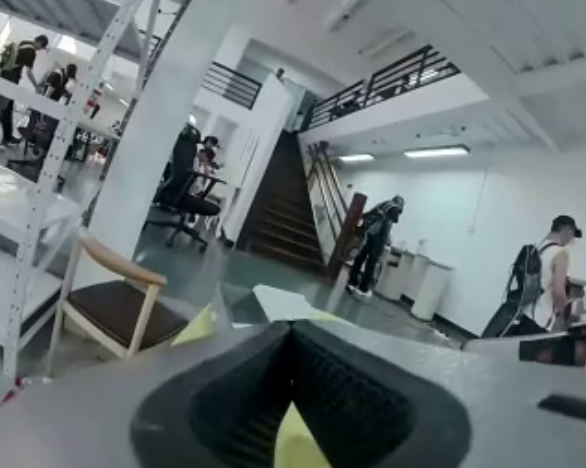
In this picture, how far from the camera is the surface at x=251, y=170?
I'd say 3582 mm.

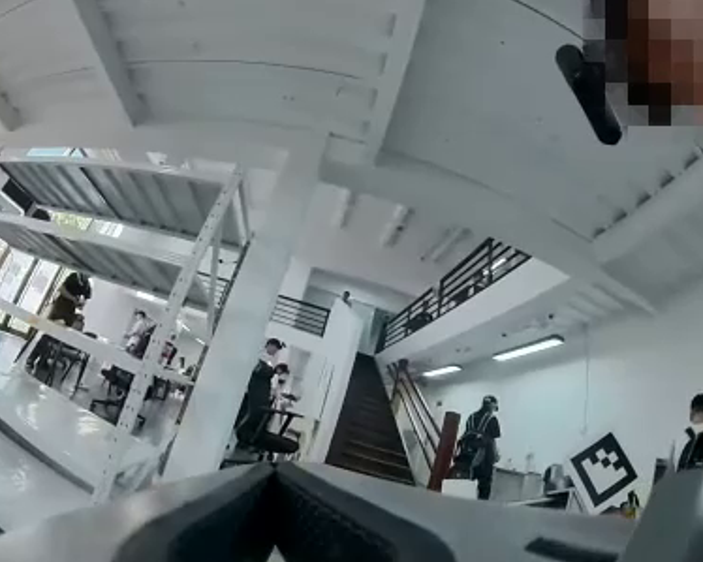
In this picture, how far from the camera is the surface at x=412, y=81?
I'd say 1621 mm.

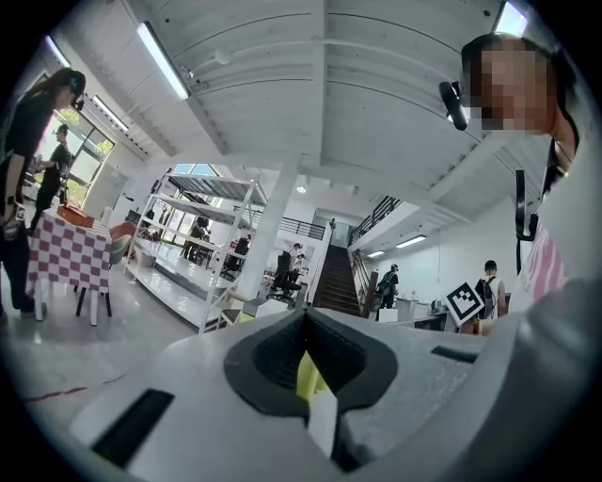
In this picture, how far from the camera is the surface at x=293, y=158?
I'd say 2225 mm.

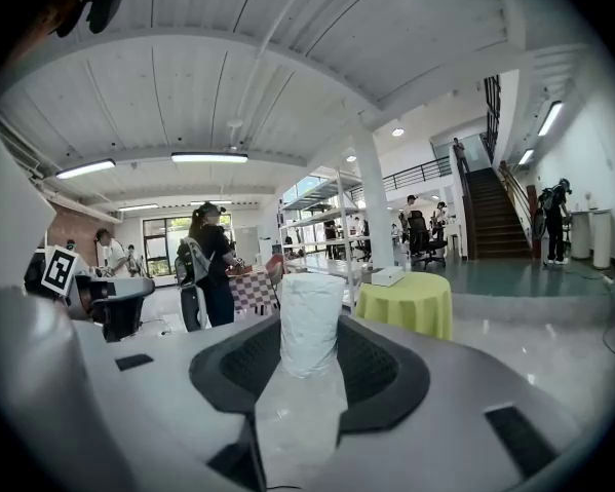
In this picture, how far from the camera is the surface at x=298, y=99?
I'd say 1538 mm.

